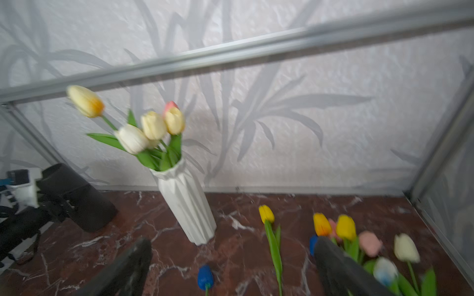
Determine the left-right offset of the white ribbed vase from the fingertips. Answer in a sentence. Answer: Taken left-right from the claw, the white ribbed vase is located 90 mm to the left.
Which vertical way does the arm shift, in its camera's picture, to aim straight at the blue tulip seen at (205, 278)? Answer in a sentence. Answer: In the camera picture, the vertical way to aim at the blue tulip seen at (205, 278) is down.
In gripper-forward terms, how far away is the blue tulip seen at (205, 278) from the tips? Answer in a sentence. Answer: The along-axis distance from the fingertips to the blue tulip seen at (205, 278) works out to 138 mm.
How far forward along the approach axis does the yellow tulip seen at (266, 214) sit relative to the gripper's fingertips? Answer in a sentence. Answer: To be level with the yellow tulip seen at (266, 214), the gripper must still advance 255 mm.
